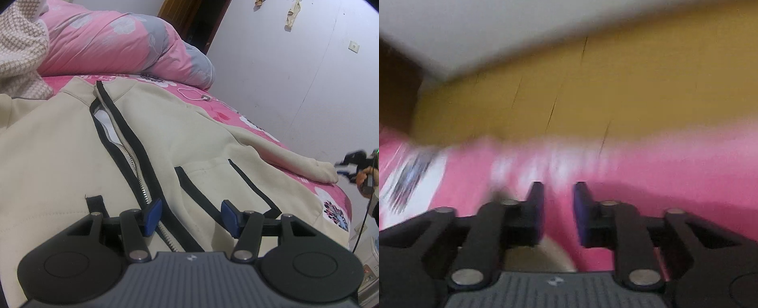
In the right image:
which is nearer, point column 409, row 243 or the yellow floor @ column 630, row 87 Answer: Point column 409, row 243.
Check whether the distance from the camera to point column 523, row 60 exceeds 700 millimetres. Answer: Yes.
Along the viewing direction, how far away is point column 382, row 57? Say it as you would aloud. Answer: One thousand eight hundred fourteen millimetres.
In this picture, how far from the camera is point column 481, row 38? Say it as you would aloud. Answer: One thousand one hundred ninety-one millimetres.
Would point column 577, row 24 be more than 500 millimetres from the camera in this shot? Answer: Yes.
i need the depth for point column 562, row 106
Say it as you would aloud. Answer: One thousand seventy-seven millimetres.
Point column 493, row 27 closer than 500 millimetres to the lens? Answer: No.
